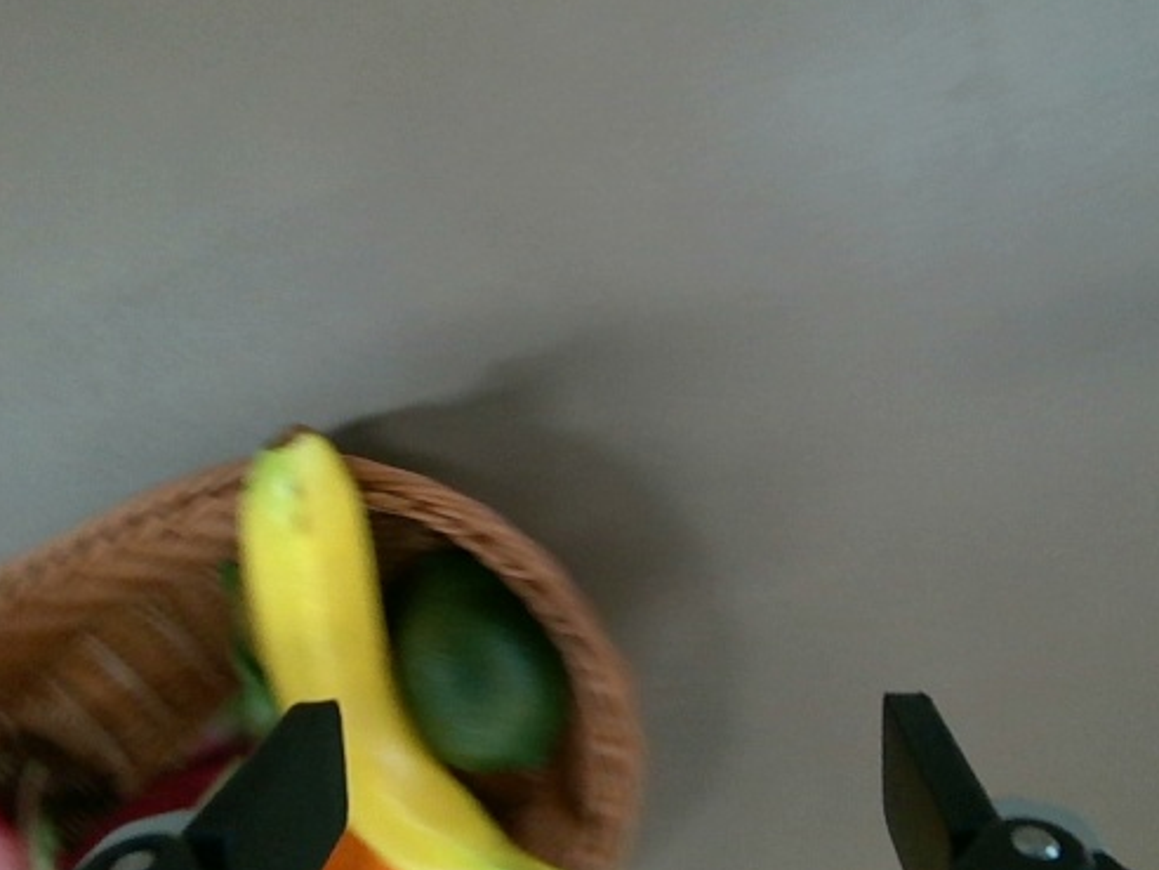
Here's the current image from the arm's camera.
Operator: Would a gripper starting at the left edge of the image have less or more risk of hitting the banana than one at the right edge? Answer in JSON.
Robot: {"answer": "more"}
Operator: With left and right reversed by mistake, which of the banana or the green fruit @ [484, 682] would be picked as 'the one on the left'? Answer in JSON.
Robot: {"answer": "the green fruit"}
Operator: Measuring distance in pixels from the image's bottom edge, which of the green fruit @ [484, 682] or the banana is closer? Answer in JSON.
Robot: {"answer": "the green fruit"}
